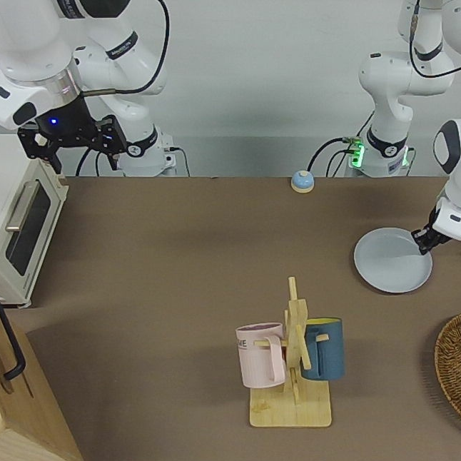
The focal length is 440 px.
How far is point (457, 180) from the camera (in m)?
0.847
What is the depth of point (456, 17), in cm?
81.6
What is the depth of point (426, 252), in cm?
107.3
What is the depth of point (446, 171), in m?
0.877
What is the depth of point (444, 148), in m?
0.867
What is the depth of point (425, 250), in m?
1.064
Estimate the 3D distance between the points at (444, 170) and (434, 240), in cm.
19.7
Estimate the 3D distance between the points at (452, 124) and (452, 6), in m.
0.213
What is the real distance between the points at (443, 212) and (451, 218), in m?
0.020
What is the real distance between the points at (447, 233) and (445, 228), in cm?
1.3
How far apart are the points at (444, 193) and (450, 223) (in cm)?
6.5
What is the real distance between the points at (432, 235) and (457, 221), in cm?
11.5
